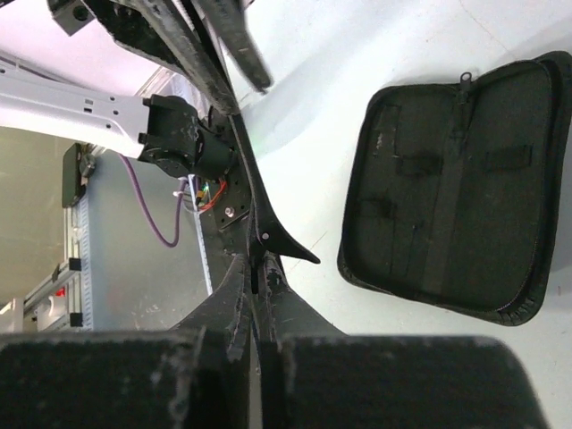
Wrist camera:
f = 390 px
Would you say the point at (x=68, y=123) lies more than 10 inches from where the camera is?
yes
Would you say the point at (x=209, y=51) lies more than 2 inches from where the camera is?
yes
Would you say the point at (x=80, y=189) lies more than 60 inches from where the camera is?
no
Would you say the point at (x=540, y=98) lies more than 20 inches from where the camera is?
no
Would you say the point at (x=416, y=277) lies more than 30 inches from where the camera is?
no
